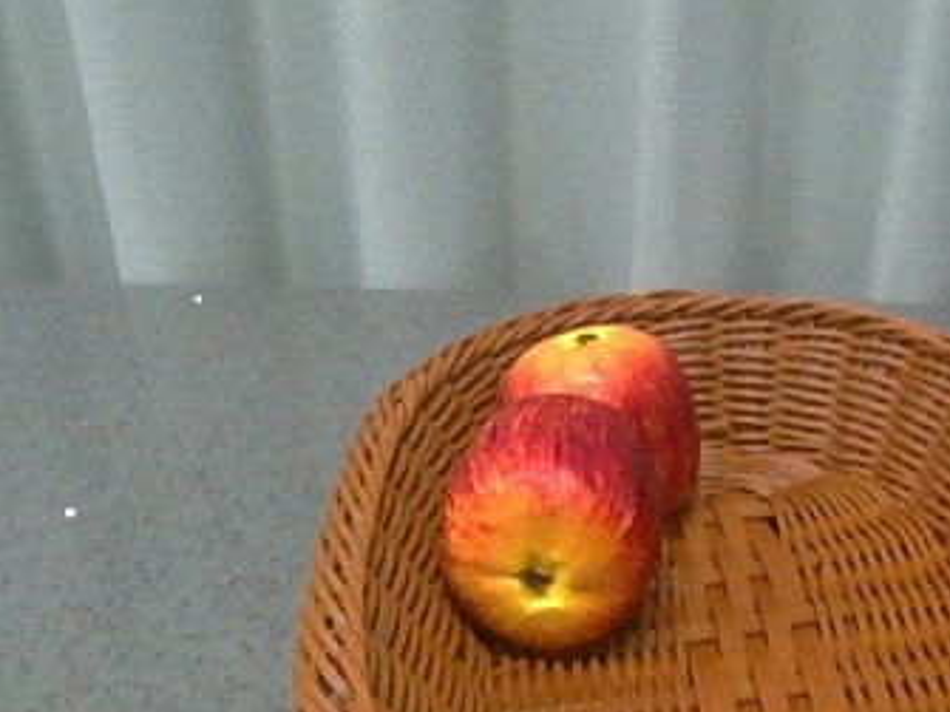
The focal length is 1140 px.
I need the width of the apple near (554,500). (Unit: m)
0.062
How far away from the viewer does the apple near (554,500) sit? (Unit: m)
0.310
